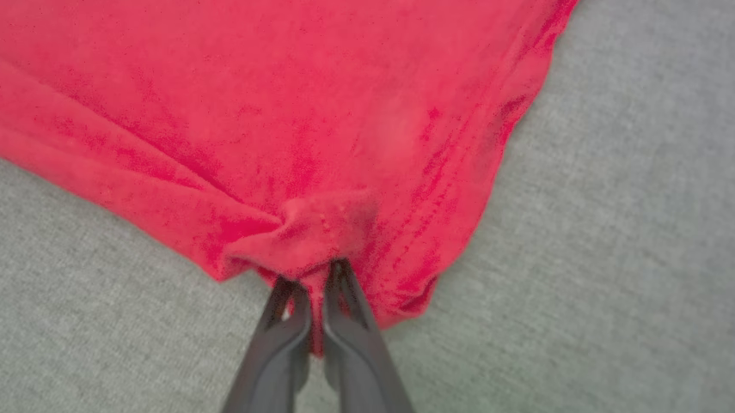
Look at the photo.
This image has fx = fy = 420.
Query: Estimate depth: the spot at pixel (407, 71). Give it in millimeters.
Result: Approximately 155 millimeters.
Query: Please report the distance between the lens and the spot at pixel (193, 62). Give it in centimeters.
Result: 15.1 centimeters, roughly.
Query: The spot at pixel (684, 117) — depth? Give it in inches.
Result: Its depth is about 6.5 inches.
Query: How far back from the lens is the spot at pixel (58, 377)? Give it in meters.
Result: I'd estimate 0.114 meters.
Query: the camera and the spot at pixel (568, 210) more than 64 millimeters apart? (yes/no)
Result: Yes
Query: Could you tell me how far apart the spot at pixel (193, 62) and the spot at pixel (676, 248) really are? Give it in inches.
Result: Roughly 6.9 inches in a straight line.
